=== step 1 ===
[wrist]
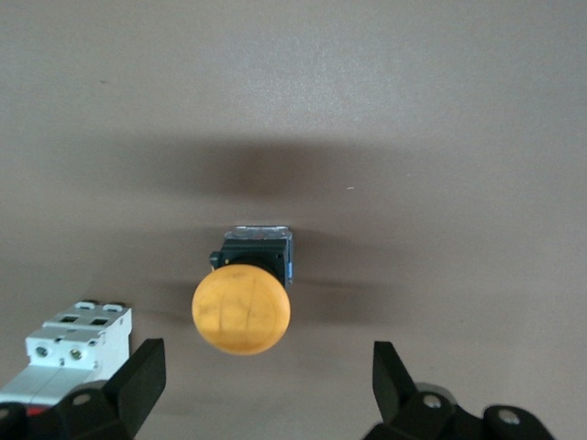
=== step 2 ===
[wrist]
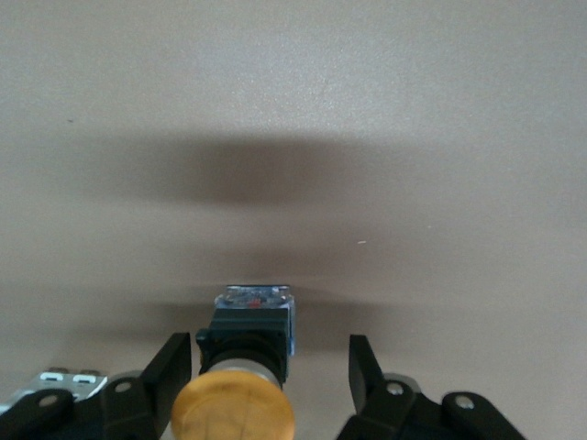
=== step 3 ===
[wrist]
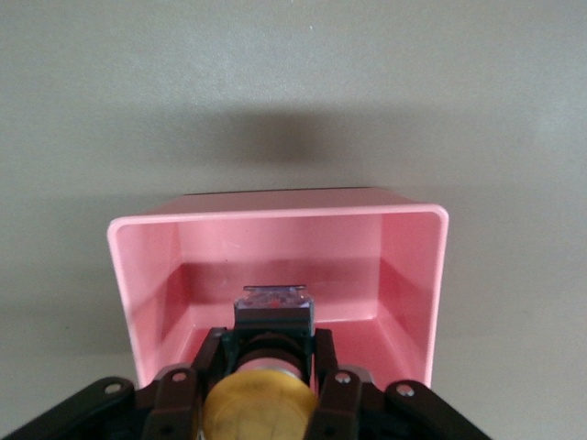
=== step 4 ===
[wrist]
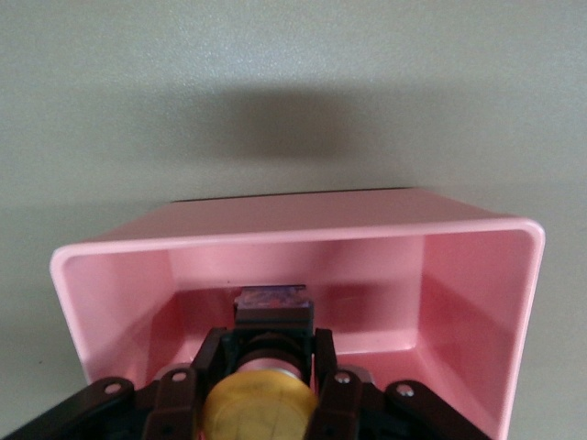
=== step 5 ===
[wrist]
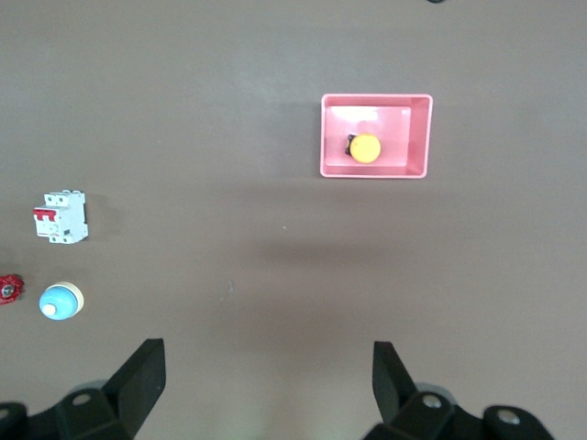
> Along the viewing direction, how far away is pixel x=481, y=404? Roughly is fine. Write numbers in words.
sixty-four centimetres
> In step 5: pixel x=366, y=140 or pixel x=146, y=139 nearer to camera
pixel x=366, y=140
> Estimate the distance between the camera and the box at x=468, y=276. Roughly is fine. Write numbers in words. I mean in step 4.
fifteen centimetres
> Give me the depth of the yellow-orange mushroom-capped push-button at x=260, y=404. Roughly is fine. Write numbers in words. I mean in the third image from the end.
eleven centimetres
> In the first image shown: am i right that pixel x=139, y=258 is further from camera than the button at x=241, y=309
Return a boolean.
true
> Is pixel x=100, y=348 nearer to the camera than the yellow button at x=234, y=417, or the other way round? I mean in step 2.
the yellow button at x=234, y=417
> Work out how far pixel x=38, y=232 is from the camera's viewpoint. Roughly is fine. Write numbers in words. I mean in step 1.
twenty-one centimetres
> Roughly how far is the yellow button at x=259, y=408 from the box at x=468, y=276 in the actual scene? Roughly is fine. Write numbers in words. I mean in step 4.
ten centimetres
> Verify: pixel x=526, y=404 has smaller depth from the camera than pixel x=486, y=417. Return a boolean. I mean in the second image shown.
false
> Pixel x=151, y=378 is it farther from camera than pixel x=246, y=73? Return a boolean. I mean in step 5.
false
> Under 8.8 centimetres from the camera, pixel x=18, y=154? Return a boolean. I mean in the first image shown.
false
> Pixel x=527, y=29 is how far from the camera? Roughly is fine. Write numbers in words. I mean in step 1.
eighteen centimetres
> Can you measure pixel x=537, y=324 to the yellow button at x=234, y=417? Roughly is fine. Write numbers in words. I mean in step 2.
seventeen centimetres
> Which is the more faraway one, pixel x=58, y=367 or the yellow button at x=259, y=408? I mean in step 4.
pixel x=58, y=367
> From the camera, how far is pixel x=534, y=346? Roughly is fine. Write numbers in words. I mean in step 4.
twenty-one centimetres
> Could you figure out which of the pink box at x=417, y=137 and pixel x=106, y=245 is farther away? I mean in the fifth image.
pixel x=106, y=245
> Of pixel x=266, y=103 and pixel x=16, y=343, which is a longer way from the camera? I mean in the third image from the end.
pixel x=16, y=343
